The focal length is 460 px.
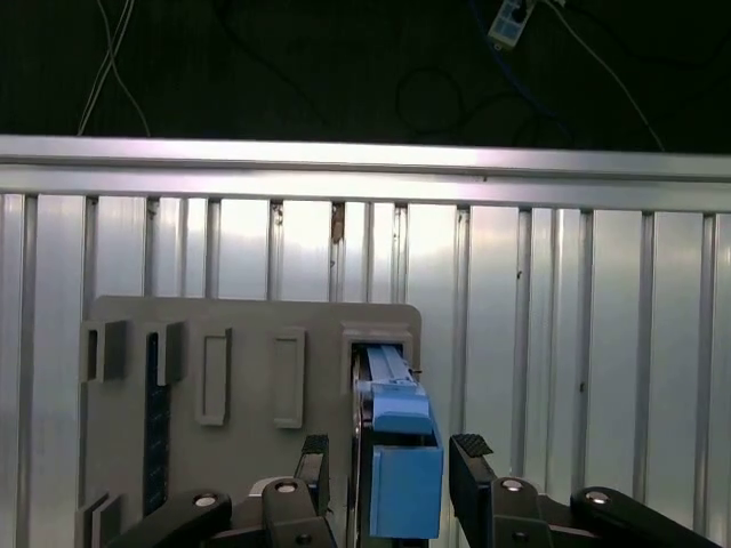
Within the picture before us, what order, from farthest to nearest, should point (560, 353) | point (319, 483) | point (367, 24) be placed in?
point (367, 24), point (560, 353), point (319, 483)

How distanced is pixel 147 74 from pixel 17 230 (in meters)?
1.02

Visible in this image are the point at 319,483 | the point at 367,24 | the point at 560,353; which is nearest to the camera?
the point at 319,483

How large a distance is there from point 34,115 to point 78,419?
1.17 m

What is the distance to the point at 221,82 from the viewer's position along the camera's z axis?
3.703 feet

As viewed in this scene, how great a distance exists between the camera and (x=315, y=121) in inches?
44.47

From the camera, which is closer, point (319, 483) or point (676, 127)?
point (319, 483)

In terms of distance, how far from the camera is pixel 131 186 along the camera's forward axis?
29.0 cm

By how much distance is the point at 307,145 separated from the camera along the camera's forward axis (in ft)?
0.95

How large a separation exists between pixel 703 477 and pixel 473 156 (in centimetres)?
25.5

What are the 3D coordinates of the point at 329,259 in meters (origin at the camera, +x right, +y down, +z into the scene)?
(-0.021, -0.012, 0.291)

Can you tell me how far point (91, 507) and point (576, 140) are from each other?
3.943 ft

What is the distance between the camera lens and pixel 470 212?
29.1 centimetres

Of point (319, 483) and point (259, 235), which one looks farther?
point (259, 235)

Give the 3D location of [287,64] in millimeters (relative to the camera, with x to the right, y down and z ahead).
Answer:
(-188, -536, 1126)

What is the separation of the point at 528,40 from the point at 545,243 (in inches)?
41.04

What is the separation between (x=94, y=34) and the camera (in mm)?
1128

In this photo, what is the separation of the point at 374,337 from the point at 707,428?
9.06 inches

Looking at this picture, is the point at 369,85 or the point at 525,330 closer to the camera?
the point at 525,330

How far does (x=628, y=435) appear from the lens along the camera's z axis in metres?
0.29

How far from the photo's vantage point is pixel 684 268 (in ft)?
0.95

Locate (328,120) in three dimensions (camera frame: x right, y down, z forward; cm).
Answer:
(-8.6, -39.6, 112.9)

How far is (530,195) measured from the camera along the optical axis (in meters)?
0.29
